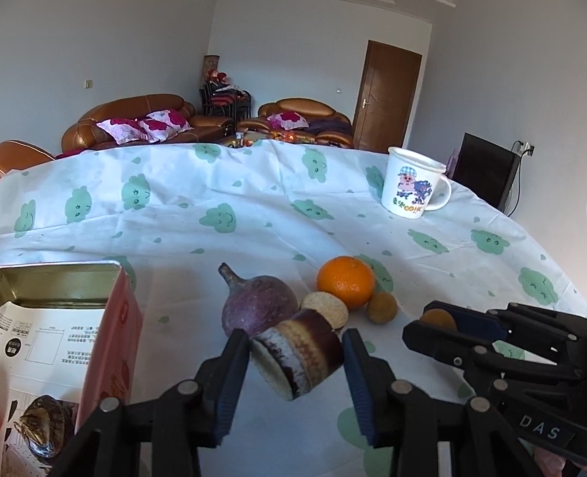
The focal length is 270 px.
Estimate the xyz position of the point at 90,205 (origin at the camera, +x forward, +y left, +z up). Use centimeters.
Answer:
(29.7, 28.2, 5.4)

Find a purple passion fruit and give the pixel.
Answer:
(258, 304)

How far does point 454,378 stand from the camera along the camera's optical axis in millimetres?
157

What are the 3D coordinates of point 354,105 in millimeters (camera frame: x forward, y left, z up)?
(3911, -956, 2151)

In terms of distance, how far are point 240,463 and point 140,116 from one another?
3182 mm

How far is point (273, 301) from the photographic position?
0.500ft

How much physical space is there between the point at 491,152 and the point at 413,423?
1.925 meters

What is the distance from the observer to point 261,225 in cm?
31.3

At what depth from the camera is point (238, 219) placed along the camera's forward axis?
32.0cm

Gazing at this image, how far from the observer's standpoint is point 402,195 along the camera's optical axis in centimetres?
39.7

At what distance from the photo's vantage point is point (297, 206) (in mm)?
378

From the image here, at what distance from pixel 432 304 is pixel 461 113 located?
3.130 m

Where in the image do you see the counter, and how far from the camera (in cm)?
[258,213], 33.0 cm

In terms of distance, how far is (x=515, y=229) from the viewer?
0.332 metres

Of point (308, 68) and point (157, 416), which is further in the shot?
point (308, 68)

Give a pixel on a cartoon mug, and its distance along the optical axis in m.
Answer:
(413,184), 0.378 m

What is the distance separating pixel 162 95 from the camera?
9.225 ft

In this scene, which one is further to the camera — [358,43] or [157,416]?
[358,43]

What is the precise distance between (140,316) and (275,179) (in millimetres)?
294

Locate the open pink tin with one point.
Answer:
(55,319)

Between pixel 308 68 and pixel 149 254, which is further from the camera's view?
pixel 308 68
